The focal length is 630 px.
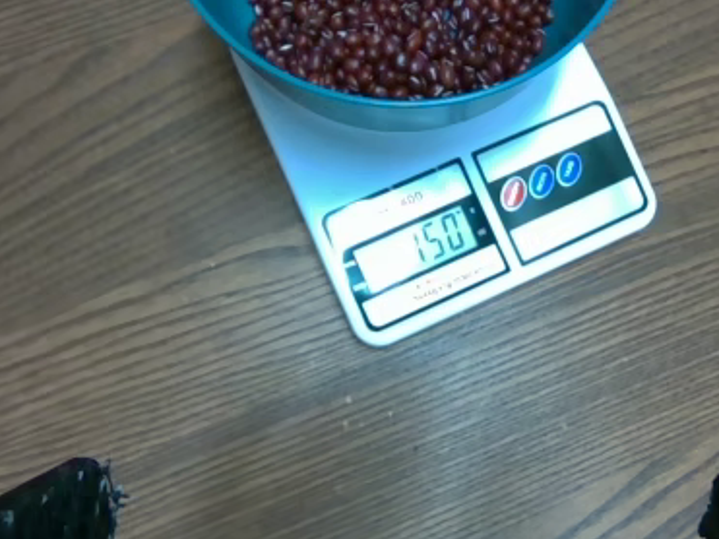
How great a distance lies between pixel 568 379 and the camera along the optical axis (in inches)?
11.07

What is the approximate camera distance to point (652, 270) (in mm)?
289

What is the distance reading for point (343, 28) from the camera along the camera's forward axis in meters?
0.263

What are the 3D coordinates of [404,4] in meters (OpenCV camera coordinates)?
(0.019, -0.111, 0.264)

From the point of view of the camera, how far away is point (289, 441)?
28.1 cm

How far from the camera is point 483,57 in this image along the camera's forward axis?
0.851 feet

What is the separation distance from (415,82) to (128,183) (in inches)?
5.67

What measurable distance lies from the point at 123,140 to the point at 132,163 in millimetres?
13

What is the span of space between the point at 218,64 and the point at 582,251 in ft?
0.646

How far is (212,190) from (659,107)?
0.225m

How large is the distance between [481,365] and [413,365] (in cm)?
3.1

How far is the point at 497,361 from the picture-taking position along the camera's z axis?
284mm

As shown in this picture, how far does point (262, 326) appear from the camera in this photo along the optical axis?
29.1cm

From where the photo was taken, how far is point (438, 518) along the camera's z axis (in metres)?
0.272

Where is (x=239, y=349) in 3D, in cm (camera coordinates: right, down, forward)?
(-5.3, 3.6, 28.9)

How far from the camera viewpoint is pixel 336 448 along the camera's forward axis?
27.9cm

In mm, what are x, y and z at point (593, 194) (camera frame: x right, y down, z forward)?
(108, -34, 280)

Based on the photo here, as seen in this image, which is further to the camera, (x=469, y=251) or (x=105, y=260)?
(x=105, y=260)

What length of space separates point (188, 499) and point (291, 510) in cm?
4.4

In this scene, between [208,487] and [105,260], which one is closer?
[208,487]
